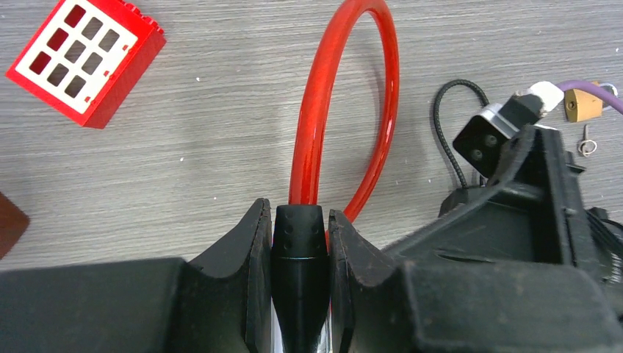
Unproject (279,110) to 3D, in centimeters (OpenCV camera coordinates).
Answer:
(-3.0, -6.2, 29.5)

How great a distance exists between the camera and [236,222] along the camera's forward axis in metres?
0.297

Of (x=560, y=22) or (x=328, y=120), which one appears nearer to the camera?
(x=328, y=120)

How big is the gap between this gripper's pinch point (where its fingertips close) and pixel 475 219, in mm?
81

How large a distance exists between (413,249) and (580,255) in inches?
2.70

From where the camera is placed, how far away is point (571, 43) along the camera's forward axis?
329 millimetres

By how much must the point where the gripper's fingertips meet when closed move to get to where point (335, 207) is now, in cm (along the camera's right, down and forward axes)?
(2.6, 1.1, 16.0)

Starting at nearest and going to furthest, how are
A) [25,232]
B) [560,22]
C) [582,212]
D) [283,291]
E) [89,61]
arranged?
[283,291]
[582,212]
[89,61]
[25,232]
[560,22]

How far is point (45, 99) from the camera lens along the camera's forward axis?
0.239 metres

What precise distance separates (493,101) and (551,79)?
71 mm

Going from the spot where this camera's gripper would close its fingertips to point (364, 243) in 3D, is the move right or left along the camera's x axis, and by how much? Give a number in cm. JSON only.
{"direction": "right", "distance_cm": 2.0}

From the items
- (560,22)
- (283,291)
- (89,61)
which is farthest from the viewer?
(560,22)

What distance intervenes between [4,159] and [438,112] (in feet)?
1.288

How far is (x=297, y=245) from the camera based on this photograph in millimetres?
117

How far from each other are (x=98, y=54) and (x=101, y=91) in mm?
29

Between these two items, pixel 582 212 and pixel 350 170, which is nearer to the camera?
pixel 582 212

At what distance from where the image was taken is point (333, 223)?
12.2 centimetres

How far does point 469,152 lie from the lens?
9.43 inches

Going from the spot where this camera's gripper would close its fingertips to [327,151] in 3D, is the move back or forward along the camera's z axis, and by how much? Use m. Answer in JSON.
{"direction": "forward", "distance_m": 0.154}

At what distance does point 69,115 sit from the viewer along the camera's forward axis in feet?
0.794

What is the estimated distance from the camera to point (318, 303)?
116 mm

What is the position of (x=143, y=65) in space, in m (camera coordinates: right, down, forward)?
(-0.143, -0.095, 0.267)

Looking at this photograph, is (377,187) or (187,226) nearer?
(187,226)

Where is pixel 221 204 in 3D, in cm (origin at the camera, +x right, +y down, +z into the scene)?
(-8.3, 2.6, 29.4)

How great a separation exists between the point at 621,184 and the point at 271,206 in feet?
1.267

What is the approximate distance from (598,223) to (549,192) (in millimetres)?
48

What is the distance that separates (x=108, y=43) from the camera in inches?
9.62
